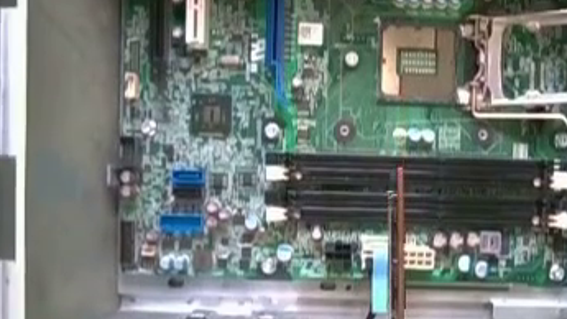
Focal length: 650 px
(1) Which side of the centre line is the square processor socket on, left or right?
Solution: right
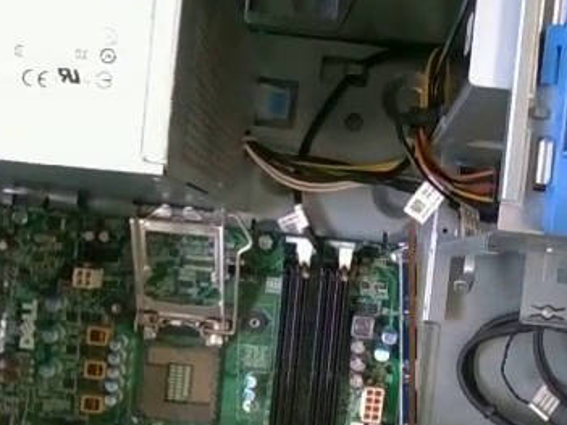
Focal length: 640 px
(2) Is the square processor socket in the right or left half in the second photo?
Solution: left
